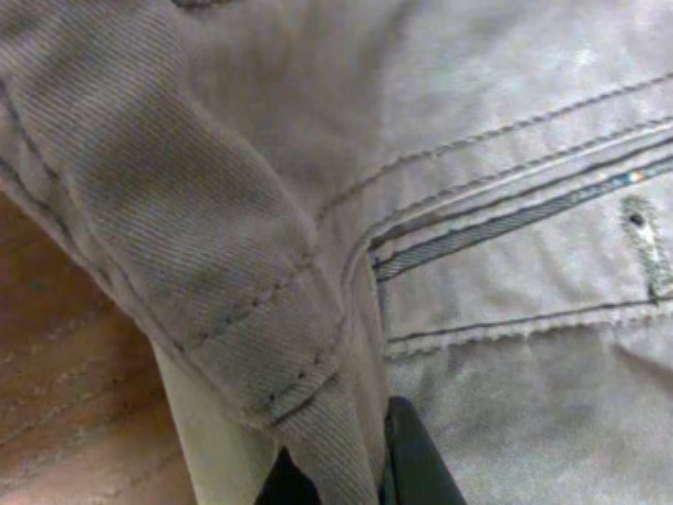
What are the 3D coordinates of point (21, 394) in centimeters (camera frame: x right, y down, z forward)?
(-5.7, 2.6, 11.4)

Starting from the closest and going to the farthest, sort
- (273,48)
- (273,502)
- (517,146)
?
(273,502) → (273,48) → (517,146)

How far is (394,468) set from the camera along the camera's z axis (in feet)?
0.24

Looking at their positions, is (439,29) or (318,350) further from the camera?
(439,29)

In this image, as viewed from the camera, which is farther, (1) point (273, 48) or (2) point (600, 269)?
(2) point (600, 269)

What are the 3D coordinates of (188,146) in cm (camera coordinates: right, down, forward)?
(-2.0, -1.5, 8.5)

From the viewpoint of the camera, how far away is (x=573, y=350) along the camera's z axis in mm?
138

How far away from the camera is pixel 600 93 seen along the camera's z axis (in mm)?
138

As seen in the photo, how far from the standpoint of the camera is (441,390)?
0.421ft

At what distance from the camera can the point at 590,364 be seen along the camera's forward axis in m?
0.14

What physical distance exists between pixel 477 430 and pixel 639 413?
0.137 feet

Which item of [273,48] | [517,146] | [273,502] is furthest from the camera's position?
[517,146]

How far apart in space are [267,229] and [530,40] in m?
0.08

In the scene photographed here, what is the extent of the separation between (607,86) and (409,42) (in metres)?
0.05

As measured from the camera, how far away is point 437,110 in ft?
0.42

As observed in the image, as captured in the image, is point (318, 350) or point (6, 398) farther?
point (6, 398)

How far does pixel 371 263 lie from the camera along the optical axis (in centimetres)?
12.2

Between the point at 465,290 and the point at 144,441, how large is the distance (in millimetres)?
72

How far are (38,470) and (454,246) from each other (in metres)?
0.09

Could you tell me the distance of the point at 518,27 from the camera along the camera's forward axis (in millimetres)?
131

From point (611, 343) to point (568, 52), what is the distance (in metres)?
0.07

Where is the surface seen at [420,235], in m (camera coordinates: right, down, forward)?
(0.018, -0.004, 0.126)

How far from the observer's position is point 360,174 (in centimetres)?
12.1
